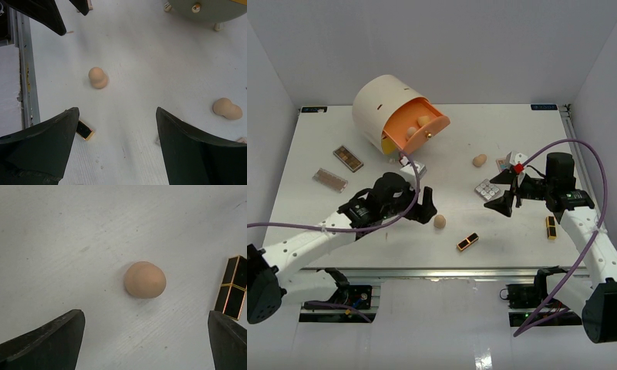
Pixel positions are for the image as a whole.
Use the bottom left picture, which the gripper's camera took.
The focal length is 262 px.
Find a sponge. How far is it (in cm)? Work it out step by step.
Position in the image: (145, 279)
Edges: (145, 261), (145, 298)
Apparent size = 298 − 261 = 37 px
Real size ≈ 3.6 cm
Depth = focal length × real size / apparent size = 262 × 3.6 / 37 = 25.5 cm
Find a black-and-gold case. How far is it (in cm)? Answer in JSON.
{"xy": [234, 287], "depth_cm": 30.1}
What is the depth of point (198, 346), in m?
0.31
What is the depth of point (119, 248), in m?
0.28
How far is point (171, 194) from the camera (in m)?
0.31
